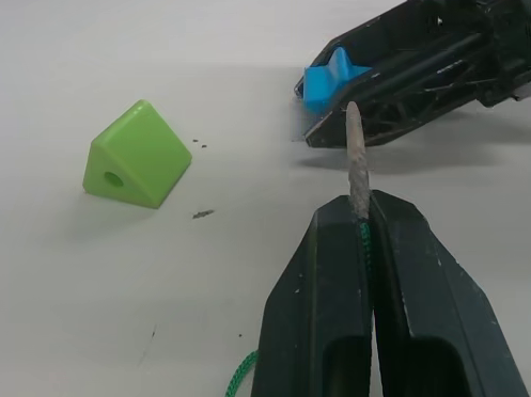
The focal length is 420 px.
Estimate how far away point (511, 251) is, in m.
0.141
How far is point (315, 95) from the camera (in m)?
0.178
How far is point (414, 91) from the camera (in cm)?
14.8
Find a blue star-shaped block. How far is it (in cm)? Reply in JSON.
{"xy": [324, 81], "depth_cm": 18.3}
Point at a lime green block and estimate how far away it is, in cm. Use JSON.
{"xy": [138, 158], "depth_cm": 15.0}
